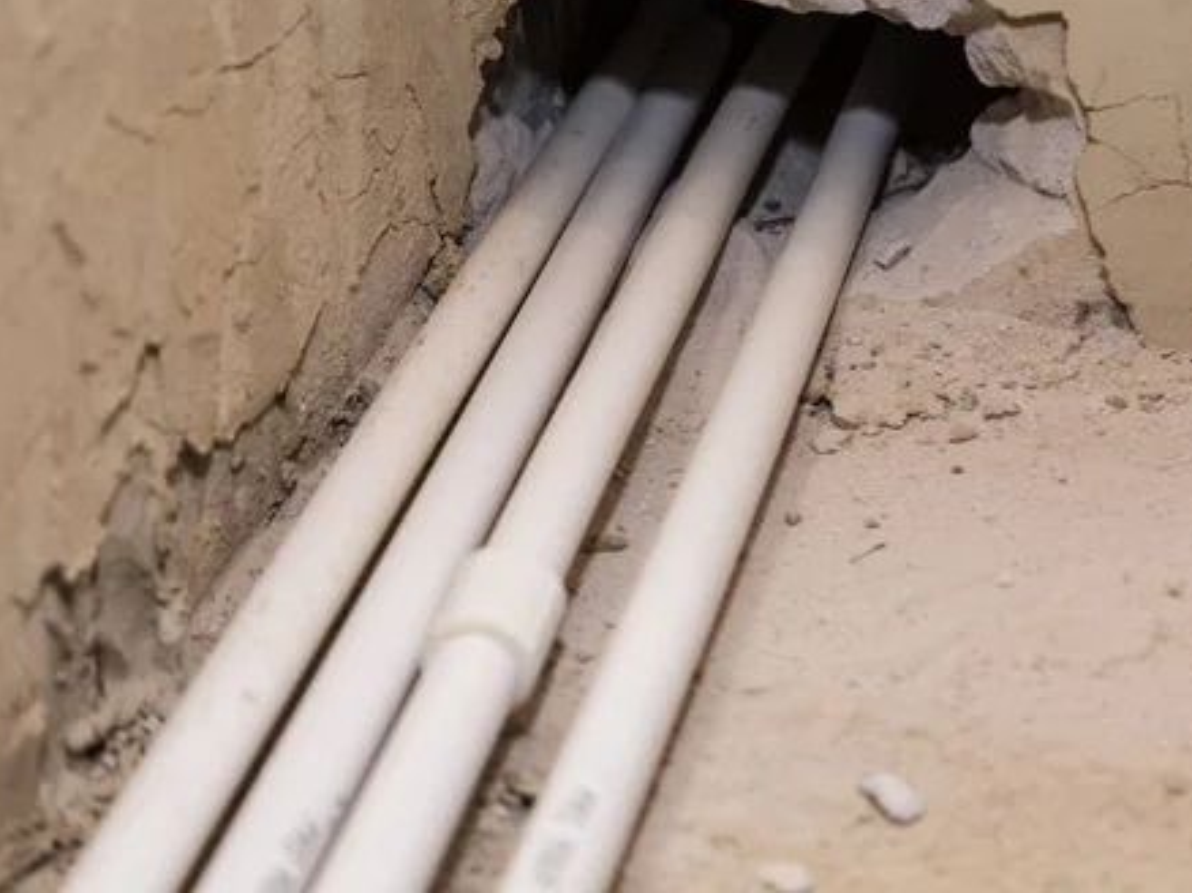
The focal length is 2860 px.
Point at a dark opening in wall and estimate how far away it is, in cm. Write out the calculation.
Pixel: (600, 14)
Endpoints: (485, 69), (997, 102)
Apparent size = sqrt((997 - 485)**2 + (102 - 69)**2) = 513 px
True size ~ 18.5 cm
Depth = focal length * true size / apparent size = 2860 * 18.5 / 513 = 103.1 cm
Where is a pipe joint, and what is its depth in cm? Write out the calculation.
Pixel: (504, 611)
Endpoints: (464, 562), (545, 662)
Apparent size = sqrt((545 - 464)**2 + (662 - 562)**2) = 129 px
True size ~ 3.6 cm
Depth = focal length * true size / apparent size = 2860 * 3.6 / 129 = 79.8 cm
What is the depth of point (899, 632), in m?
0.839
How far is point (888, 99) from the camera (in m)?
1.000
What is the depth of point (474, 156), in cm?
96.3
